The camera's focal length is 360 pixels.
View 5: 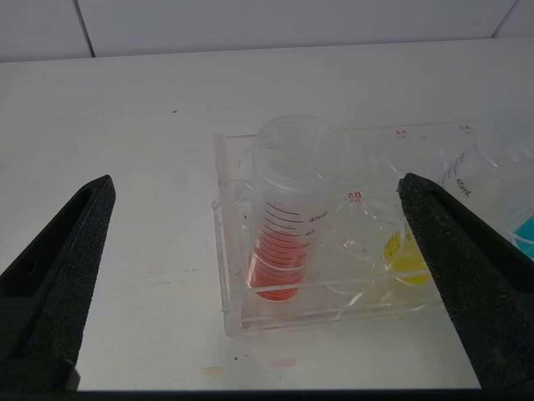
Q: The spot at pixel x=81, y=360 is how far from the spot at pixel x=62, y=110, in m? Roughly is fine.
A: The direct distance between the spot at pixel x=62, y=110 and the spot at pixel x=81, y=360 works out to 0.20 m.
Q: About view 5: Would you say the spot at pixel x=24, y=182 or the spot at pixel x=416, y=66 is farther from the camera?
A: Between the spot at pixel x=24, y=182 and the spot at pixel x=416, y=66, the object deeper in the scene is the spot at pixel x=416, y=66.
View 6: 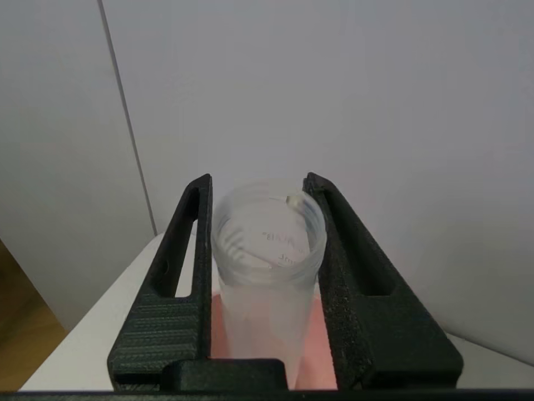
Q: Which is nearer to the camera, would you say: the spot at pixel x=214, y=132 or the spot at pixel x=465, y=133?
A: Depth-wise, of the spot at pixel x=214, y=132 and the spot at pixel x=465, y=133, the nearer is the spot at pixel x=465, y=133.
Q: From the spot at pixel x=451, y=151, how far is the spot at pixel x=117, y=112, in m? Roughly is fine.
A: The straight-line distance between the spot at pixel x=451, y=151 and the spot at pixel x=117, y=112 is 0.24 m.
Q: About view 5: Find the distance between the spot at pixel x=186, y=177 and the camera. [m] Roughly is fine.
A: The camera sees the spot at pixel x=186, y=177 at a depth of 0.26 m.
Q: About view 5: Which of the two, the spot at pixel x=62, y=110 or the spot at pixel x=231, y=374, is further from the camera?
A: When the spot at pixel x=62, y=110 and the spot at pixel x=231, y=374 are compared by camera distance, the farther is the spot at pixel x=62, y=110.
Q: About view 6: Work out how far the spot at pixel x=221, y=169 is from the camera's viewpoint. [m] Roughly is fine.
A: Relative to the camera, the spot at pixel x=221, y=169 sits at a depth of 0.29 m.
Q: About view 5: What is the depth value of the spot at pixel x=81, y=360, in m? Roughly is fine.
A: The camera is separated from the spot at pixel x=81, y=360 by 0.18 m.
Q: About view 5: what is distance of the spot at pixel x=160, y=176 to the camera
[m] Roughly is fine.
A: Along the camera's viewing axis, the spot at pixel x=160, y=176 is 0.25 m out.
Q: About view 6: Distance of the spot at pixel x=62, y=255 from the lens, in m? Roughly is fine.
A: The estimated depth of the spot at pixel x=62, y=255 from the camera is 0.56 m.
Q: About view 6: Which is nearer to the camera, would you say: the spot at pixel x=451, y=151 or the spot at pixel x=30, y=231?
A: Of the two, the spot at pixel x=451, y=151 and the spot at pixel x=30, y=231, the one nearest the camera is the spot at pixel x=451, y=151.
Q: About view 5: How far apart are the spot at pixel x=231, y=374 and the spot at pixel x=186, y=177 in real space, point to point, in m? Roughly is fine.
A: The 3D distance between the spot at pixel x=231, y=374 and the spot at pixel x=186, y=177 comes to 0.13 m.
